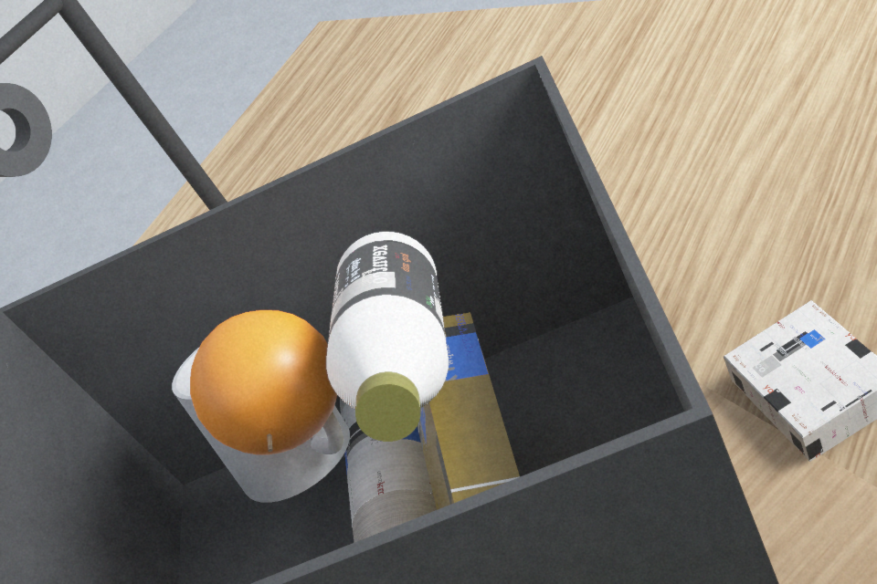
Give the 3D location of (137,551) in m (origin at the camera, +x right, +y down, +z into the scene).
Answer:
(-0.212, 0.183, 0.721)

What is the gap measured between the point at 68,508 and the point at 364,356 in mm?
291

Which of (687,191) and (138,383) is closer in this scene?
(138,383)

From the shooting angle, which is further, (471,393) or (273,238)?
(273,238)

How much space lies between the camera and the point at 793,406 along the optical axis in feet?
2.02

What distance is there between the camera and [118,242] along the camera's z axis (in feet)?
9.68

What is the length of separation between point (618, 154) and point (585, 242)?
194 millimetres

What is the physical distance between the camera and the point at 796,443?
2.033 ft

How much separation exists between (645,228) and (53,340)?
0.45 m

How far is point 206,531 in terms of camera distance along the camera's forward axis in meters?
0.78

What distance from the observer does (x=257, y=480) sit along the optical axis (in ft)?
2.18

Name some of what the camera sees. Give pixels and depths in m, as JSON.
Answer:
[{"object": "box", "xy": [808, 379], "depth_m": 0.624}]

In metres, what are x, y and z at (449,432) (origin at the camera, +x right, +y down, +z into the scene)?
(0.006, 0.080, 0.578)

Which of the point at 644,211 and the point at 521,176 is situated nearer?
the point at 521,176

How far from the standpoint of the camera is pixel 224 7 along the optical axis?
3810 mm

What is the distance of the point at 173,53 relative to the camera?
3.72 metres

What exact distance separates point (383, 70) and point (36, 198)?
2.55 metres

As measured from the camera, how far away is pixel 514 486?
41.7 centimetres
